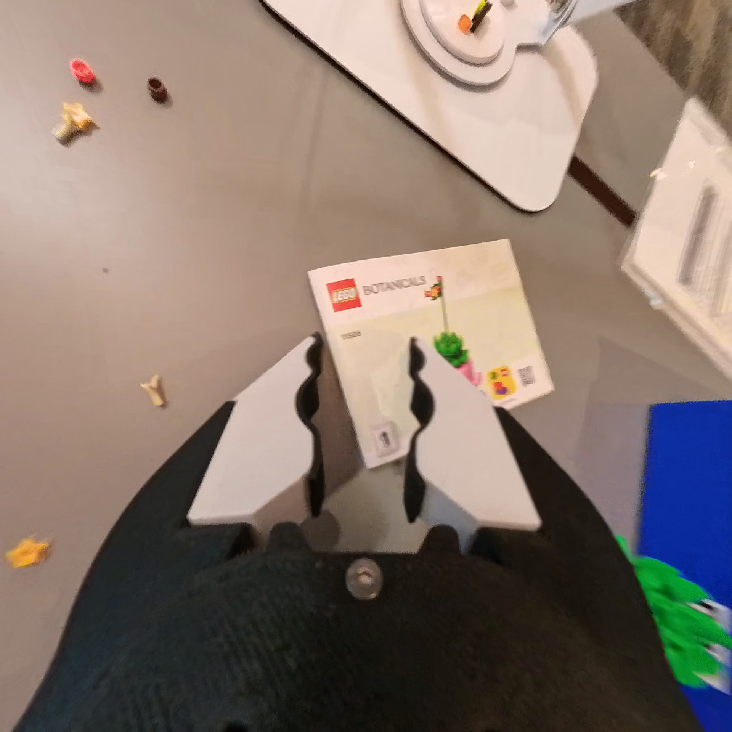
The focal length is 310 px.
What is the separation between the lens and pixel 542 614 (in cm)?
4.6

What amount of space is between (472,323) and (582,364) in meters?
0.095

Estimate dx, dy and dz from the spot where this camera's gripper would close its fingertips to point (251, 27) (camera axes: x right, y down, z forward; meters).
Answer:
(-0.059, -0.160, 0.006)

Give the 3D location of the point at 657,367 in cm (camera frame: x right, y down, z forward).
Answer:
(22.7, 0.1, 23.8)

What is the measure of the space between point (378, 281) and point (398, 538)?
13.5cm

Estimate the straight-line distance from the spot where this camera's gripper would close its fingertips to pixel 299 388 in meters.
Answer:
0.063

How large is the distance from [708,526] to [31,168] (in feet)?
1.255

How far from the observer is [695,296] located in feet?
0.856

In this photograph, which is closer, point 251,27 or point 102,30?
point 102,30

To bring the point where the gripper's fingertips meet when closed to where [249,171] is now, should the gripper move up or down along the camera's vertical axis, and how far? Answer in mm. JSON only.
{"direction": "up", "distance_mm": 82}

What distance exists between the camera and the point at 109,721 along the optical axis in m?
0.037

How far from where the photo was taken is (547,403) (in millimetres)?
200

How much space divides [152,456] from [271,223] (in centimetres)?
12.0

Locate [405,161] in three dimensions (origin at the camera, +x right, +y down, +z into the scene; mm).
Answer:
(24, -121, 182)

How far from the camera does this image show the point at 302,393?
3.84 inches

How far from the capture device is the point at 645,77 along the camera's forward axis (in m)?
0.268

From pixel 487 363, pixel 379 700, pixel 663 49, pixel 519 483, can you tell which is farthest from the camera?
pixel 663 49

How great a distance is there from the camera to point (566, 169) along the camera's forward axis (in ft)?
0.742

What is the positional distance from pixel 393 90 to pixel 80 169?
165 mm

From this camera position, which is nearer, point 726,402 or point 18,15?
point 18,15

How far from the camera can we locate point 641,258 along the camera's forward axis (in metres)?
0.243

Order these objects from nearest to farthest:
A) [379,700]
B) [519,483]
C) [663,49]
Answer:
[379,700] → [519,483] → [663,49]

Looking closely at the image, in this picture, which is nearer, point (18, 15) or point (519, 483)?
point (519, 483)

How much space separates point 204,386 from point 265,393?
2.32 inches

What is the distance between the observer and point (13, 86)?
124 millimetres

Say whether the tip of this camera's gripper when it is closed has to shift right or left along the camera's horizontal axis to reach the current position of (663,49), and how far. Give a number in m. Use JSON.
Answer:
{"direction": "right", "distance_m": 1.439}

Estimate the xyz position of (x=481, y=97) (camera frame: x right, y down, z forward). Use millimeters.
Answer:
(76, -176, 201)
